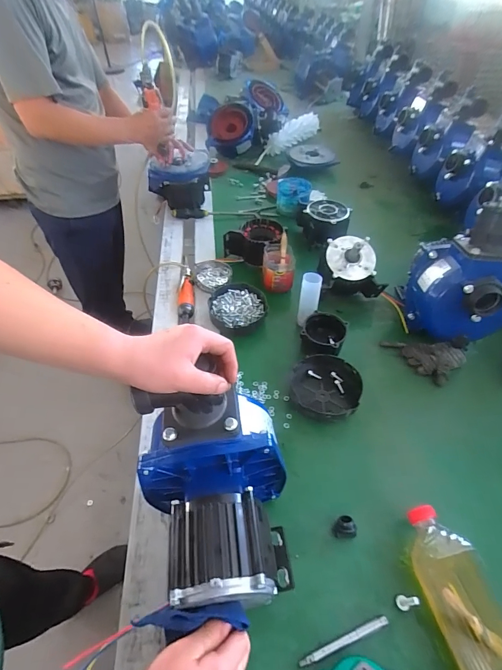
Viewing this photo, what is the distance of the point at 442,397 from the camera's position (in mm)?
742

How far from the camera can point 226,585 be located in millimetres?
376

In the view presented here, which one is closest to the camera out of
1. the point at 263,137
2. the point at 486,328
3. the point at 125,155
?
the point at 486,328

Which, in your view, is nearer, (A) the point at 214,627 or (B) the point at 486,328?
(A) the point at 214,627

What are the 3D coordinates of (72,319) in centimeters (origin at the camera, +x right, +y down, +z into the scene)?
(-18.4, -1.6, 36.0)

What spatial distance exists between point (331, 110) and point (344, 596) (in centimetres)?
194.5

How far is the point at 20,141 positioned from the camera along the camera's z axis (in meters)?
0.970

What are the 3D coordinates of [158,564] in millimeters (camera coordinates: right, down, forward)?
(-143, 355, 540)

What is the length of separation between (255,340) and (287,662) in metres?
0.575

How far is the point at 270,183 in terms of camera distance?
1292mm

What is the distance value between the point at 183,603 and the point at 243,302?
61.2 centimetres

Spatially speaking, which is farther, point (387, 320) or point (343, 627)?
point (387, 320)

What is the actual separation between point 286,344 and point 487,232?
461 millimetres

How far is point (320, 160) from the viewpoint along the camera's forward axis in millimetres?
1361

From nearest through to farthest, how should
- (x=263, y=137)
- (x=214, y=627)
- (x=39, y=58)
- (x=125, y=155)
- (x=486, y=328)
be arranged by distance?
(x=214, y=627) < (x=486, y=328) < (x=39, y=58) < (x=125, y=155) < (x=263, y=137)

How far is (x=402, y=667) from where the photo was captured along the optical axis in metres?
0.460

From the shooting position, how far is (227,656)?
367 mm

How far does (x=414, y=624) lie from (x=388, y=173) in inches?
52.85

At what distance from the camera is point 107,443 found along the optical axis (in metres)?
1.398

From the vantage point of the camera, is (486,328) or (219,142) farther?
(219,142)

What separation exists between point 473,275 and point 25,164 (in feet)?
3.939

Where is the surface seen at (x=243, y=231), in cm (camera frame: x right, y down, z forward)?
(-2.0, -29.4, 99.1)

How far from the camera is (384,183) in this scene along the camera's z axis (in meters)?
1.309
